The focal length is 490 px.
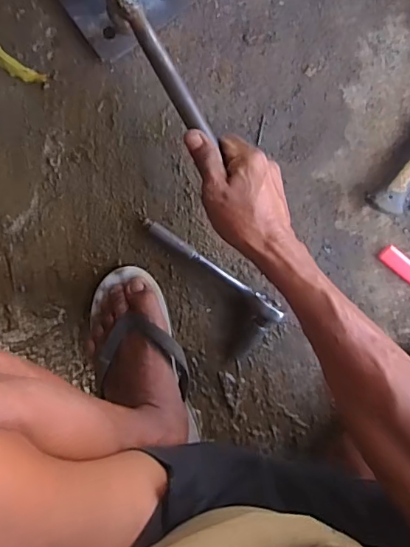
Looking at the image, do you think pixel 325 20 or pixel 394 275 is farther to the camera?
pixel 394 275

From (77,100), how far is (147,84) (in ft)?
0.262

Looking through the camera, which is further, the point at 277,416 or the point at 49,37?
the point at 277,416

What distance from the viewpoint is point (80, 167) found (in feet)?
1.786

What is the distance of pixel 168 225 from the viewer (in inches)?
22.29

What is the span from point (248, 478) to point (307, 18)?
1.560ft

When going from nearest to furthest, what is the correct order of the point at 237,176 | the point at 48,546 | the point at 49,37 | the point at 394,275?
the point at 48,546 → the point at 237,176 → the point at 49,37 → the point at 394,275

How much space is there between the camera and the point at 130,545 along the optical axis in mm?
344

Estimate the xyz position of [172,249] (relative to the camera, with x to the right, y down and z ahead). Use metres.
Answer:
(-0.037, -0.031, 0.569)

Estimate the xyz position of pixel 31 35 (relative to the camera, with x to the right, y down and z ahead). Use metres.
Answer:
(-0.191, -0.264, 0.509)

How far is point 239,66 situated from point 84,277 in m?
0.301

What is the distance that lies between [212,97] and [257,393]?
35.6 centimetres

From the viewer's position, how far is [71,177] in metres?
0.547

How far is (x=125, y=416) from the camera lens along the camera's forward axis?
1.556 ft

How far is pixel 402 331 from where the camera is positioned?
1.970 feet

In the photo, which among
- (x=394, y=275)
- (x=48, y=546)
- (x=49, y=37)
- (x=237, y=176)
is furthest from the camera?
(x=394, y=275)

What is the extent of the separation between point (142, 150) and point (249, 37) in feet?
0.576

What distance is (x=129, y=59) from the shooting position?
0.517m

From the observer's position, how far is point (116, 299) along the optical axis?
0.554 meters

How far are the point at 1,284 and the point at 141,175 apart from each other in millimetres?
206

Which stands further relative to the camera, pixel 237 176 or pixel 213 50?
pixel 213 50

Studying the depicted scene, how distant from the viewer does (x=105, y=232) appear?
56.4cm

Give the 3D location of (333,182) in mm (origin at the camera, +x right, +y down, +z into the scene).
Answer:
(151, -109, 560)
